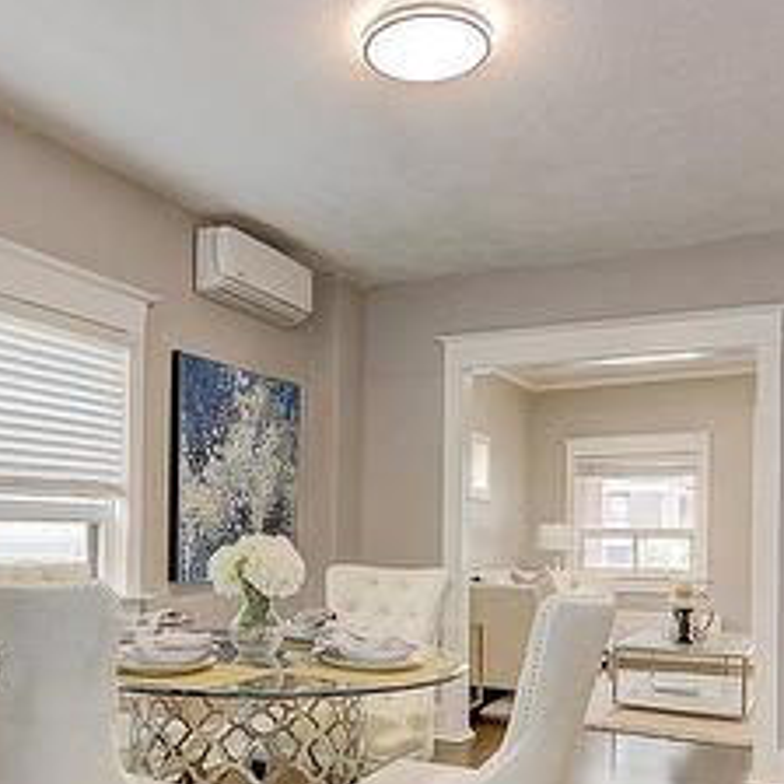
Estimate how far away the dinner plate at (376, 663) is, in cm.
248.5
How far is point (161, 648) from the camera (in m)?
2.45
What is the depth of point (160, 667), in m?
2.38
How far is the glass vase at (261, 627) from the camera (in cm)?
277.9
